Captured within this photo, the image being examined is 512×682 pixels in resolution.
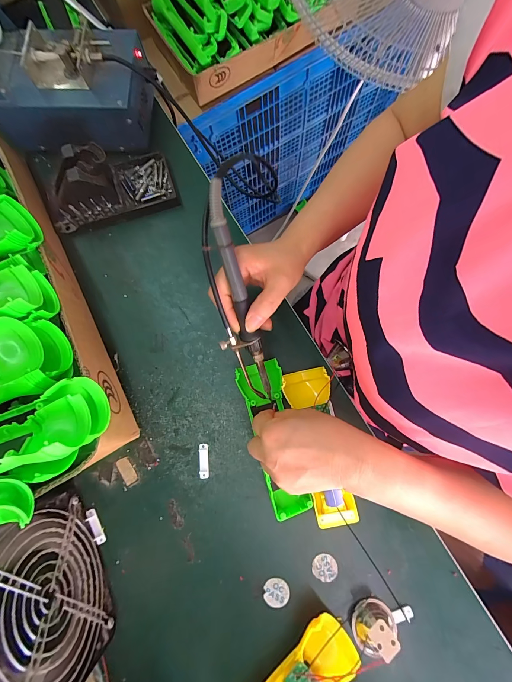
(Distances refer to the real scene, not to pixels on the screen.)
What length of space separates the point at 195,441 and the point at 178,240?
0.252 m

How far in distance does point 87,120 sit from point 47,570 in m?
0.476

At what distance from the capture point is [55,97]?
331mm

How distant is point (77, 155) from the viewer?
32.1cm

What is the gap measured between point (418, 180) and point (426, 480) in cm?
21.4

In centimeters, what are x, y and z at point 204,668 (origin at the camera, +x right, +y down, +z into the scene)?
(-5.2, 33.1, 29.1)

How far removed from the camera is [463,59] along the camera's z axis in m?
0.213

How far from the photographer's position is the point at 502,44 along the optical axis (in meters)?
0.180

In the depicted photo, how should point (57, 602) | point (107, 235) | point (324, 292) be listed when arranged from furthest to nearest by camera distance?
point (324, 292) → point (107, 235) → point (57, 602)

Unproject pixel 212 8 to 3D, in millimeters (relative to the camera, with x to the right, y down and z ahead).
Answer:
(-77, -594, 515)

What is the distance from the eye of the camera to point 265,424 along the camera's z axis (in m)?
0.255

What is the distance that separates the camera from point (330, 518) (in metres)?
0.303

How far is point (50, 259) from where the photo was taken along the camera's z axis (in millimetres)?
299

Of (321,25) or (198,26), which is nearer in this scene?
(198,26)

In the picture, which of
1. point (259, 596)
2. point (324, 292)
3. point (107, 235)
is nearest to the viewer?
point (259, 596)

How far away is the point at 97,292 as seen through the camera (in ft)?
1.191

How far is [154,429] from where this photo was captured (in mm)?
335

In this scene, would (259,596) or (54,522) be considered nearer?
(54,522)

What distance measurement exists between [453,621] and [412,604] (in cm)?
4.1

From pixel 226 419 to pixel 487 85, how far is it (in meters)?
0.351

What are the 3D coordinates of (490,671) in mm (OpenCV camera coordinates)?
(236, 333, 290)

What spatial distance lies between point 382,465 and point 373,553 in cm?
16.5

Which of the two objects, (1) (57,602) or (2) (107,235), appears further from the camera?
(2) (107,235)
